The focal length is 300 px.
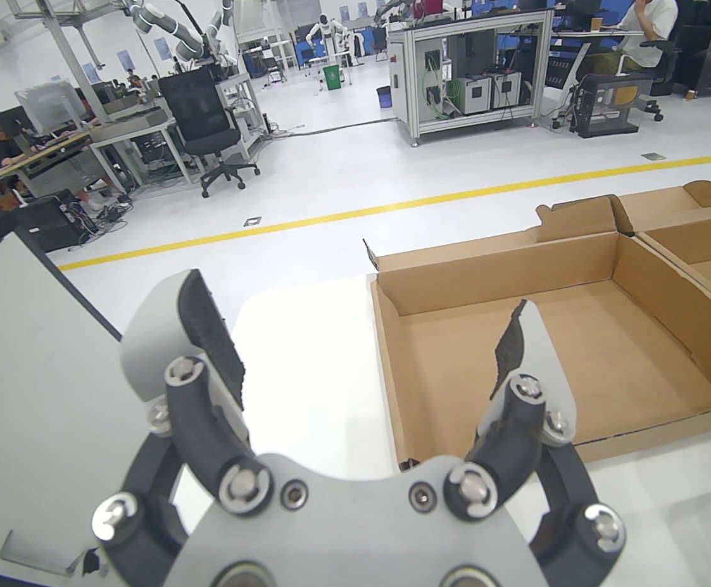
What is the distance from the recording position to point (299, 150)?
132.43 inches

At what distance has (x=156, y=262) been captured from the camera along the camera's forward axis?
6.926 feet

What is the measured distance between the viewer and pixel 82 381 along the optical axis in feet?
1.506

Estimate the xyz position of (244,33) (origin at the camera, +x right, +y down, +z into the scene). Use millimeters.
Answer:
(-1964, -4552, 4969)

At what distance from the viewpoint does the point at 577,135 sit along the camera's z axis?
2.463 meters

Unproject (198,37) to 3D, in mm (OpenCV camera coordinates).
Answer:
(-1611, -2611, 2871)

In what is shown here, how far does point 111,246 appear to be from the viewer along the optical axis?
2474 millimetres

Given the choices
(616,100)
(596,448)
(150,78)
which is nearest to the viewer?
(596,448)

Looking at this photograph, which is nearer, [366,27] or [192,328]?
[192,328]

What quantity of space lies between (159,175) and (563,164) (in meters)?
4.252

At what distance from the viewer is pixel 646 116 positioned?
8.402 ft

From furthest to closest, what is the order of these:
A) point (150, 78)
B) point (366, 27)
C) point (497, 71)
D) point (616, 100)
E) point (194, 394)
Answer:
point (366, 27) → point (150, 78) → point (497, 71) → point (616, 100) → point (194, 394)

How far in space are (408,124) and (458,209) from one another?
142.9 cm

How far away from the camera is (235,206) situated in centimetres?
255.9

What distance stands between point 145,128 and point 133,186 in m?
0.931

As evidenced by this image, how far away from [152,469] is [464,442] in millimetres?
267

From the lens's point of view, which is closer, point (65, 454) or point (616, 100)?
point (65, 454)

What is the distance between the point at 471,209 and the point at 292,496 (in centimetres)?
204.5

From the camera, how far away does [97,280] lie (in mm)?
2084

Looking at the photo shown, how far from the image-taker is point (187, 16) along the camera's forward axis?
287.7cm

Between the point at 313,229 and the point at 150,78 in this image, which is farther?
the point at 150,78

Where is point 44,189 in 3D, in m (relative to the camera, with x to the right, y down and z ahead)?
(-2.975, -0.992, 2.681)

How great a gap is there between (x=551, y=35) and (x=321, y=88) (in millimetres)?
4131
